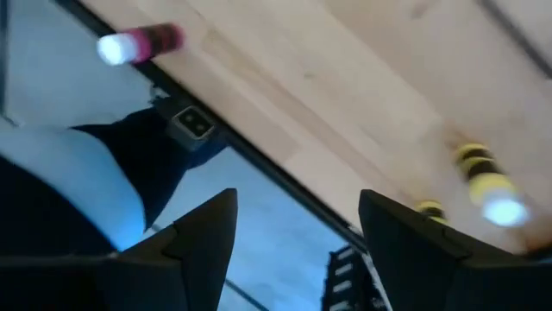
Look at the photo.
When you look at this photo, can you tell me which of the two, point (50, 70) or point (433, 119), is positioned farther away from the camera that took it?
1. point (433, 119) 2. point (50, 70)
2
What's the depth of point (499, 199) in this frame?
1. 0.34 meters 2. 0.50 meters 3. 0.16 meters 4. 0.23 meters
4
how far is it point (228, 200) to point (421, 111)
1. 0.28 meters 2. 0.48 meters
1
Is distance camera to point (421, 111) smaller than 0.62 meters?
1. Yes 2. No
1
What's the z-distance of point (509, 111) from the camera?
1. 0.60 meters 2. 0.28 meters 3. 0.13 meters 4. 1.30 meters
2
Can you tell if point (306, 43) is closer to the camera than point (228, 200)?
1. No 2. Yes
1
